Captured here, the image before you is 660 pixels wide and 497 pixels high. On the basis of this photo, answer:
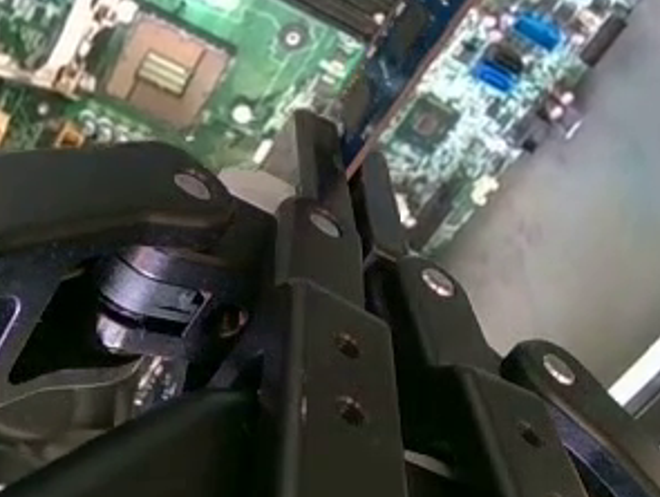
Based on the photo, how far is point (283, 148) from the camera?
0.150 metres

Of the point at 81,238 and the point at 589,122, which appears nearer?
the point at 81,238

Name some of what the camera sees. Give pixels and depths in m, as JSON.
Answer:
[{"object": "green motherboard", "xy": [229, 48], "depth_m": 0.348}, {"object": "ram", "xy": [455, 1], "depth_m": 0.139}]

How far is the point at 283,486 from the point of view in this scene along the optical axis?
0.071m

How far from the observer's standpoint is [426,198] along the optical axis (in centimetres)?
40.3

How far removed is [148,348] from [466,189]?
1.018 feet

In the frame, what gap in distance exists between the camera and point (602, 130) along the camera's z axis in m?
0.360

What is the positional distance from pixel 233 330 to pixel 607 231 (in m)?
0.252

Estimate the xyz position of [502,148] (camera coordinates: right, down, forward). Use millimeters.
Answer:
(76, -45, 395)

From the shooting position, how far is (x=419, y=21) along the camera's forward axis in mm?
147

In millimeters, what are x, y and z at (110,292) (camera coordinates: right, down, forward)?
(-27, 5, 106)

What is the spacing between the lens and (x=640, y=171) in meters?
0.334

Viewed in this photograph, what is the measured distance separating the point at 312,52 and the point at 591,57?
11.7cm

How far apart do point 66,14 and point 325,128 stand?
211 millimetres

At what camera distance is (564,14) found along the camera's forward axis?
0.361 metres

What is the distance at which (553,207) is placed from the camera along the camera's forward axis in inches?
14.59

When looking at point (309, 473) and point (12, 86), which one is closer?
point (309, 473)

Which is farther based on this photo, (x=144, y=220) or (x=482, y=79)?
(x=482, y=79)
